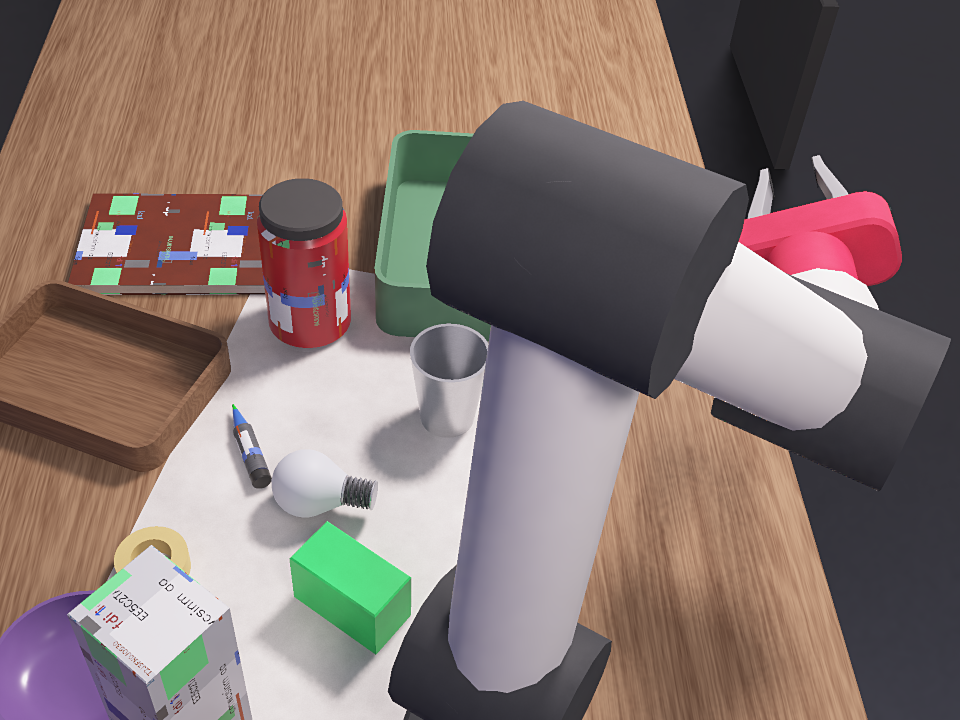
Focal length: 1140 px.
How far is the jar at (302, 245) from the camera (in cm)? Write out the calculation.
True span ~ 16.1 cm
Edge pixels: (299, 178), (309, 347)
Span in pixels = sqrt((309 - 299)**2 + (347 - 178)**2) = 169 px
Depth = focal length * true span / span in pixels = 1140 * 16.1 / 169 = 108.6 cm
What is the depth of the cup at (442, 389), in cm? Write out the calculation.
True span ~ 10.1 cm
Edge pixels: (436, 435), (452, 324)
Span in pixels = sqrt((452 - 436)**2 + (435 - 324)**2) = 112 px
Depth = focal length * true span / span in pixels = 1140 * 10.1 / 112 = 102.8 cm
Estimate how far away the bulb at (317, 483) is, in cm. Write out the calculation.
True span ~ 8.7 cm
Edge pixels: (271, 483), (377, 483)
Span in pixels = 377 - 271 = 106 px
Depth = focal length * true span / span in pixels = 1140 * 8.7 / 106 = 93.6 cm
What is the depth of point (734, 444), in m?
1.041
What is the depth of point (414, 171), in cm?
126.8
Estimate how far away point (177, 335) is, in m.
1.075
